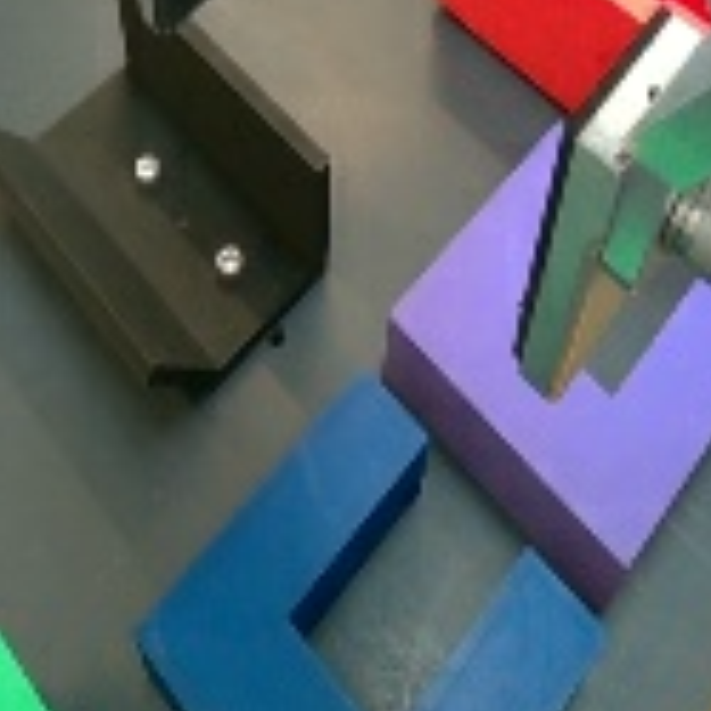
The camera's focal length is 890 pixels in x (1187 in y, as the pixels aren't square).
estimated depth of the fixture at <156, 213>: 353 mm
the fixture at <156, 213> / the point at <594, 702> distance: 210 mm
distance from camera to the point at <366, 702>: 285 mm
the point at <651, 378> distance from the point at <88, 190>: 222 mm
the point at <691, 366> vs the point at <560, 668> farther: the point at <691, 366>
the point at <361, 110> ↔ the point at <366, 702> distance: 194 mm
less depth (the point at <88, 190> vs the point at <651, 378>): the point at <651, 378>
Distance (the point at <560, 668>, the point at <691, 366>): 96 mm
